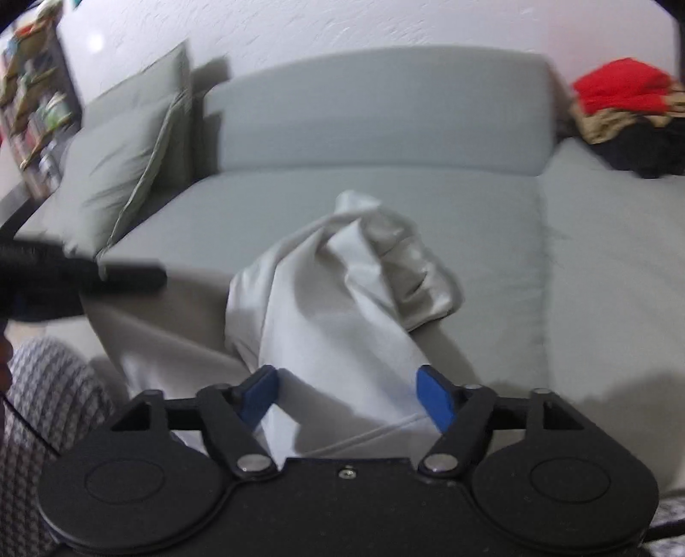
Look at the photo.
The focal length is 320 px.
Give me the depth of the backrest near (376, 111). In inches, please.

23 inches

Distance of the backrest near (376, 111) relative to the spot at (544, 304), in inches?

20 inches

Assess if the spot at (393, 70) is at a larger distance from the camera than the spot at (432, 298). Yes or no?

Yes

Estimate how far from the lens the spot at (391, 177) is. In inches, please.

21 inches

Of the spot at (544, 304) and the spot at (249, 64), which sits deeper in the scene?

The spot at (249, 64)

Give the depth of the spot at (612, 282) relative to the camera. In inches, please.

10 inches

